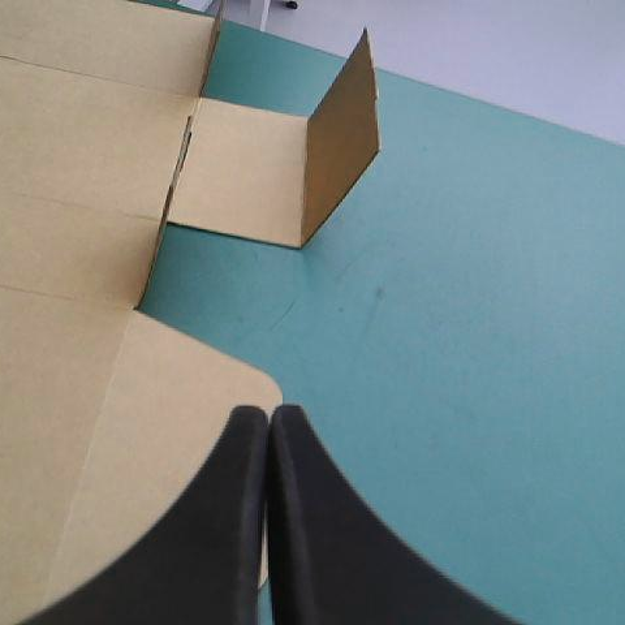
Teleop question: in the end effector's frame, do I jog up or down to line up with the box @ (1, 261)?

down

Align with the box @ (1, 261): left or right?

left

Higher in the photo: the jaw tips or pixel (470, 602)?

the jaw tips

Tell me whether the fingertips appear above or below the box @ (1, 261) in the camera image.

below

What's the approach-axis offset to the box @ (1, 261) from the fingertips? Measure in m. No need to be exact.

0.29 m

